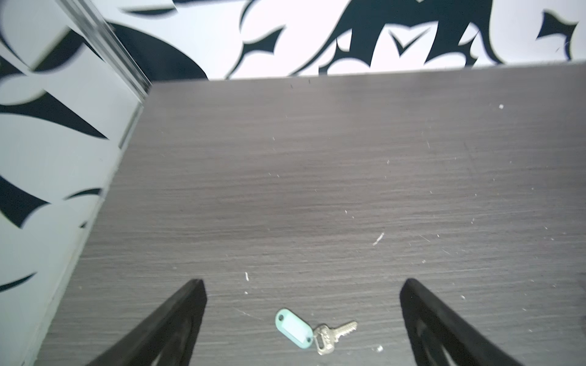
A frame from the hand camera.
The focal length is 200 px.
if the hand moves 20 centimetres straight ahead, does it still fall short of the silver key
No

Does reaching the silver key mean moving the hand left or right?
Right

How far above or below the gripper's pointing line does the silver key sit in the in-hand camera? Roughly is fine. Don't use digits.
Eighteen centimetres down

